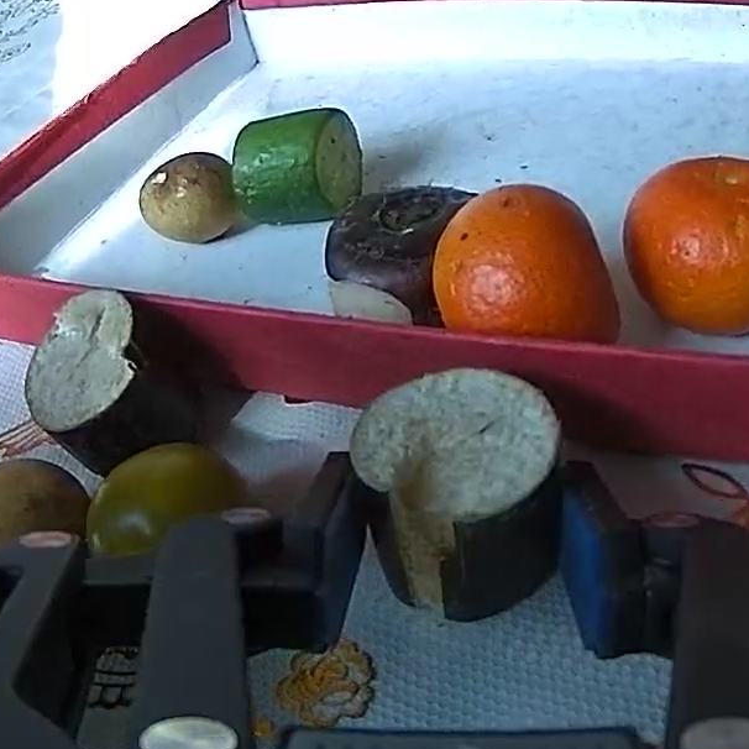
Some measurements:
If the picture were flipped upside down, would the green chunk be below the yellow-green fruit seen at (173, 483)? yes
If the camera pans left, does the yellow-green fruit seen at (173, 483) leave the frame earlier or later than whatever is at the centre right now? later
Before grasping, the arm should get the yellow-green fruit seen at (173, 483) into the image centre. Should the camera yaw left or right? left
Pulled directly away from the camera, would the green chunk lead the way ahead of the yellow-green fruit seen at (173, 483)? yes
